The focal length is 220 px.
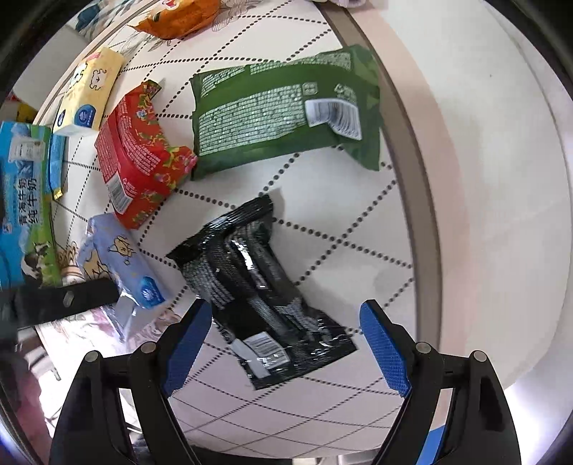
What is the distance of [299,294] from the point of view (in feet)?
0.453

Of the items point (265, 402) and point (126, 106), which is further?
point (265, 402)

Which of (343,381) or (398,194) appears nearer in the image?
(398,194)

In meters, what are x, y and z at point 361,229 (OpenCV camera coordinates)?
(0.048, -0.009, 0.130)

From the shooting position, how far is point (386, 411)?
0.156 metres

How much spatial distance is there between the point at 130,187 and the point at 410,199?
0.187 metres

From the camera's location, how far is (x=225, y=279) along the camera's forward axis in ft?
0.446

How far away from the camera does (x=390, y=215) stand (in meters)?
0.126

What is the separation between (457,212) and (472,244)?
0.095 ft

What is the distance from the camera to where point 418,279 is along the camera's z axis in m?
0.130

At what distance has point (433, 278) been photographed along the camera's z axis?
128 mm

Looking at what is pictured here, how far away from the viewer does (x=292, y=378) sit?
15.2 cm

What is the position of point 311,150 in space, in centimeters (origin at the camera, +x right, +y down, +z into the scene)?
(1.7, -5.7, 12.6)

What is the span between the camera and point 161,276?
156 mm

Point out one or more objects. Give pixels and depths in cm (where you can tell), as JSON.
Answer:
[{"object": "red pack", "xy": [140, 157], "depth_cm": 11.7}, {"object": "orange packet", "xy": [178, 18]}, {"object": "round table", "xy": [476, 200]}, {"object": "green pouch", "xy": [282, 111]}, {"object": "black foil packet", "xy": [258, 293], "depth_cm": 13.5}, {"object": "yellow tissue pack", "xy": [89, 93]}]

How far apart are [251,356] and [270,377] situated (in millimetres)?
26

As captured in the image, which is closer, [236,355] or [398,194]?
[398,194]

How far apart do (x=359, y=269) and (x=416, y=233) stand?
46 millimetres
